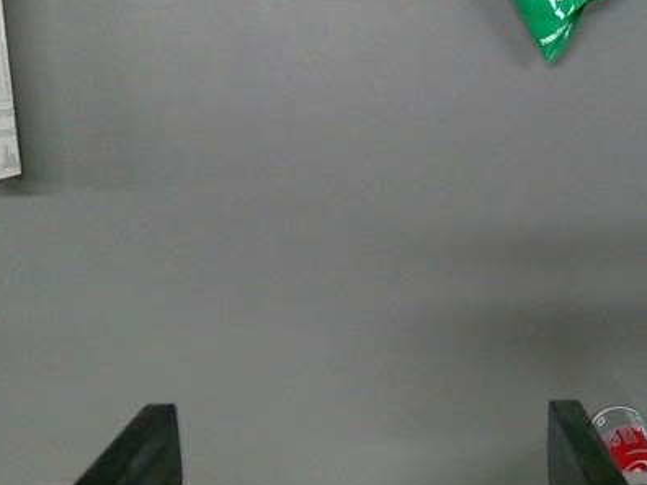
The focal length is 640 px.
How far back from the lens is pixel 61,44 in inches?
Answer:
21.6 in
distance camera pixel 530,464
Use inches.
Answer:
22.9 in
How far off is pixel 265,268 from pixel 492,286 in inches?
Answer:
7.9 in
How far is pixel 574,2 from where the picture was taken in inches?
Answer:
16.8 in
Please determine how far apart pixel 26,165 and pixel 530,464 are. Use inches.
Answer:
20.7 in
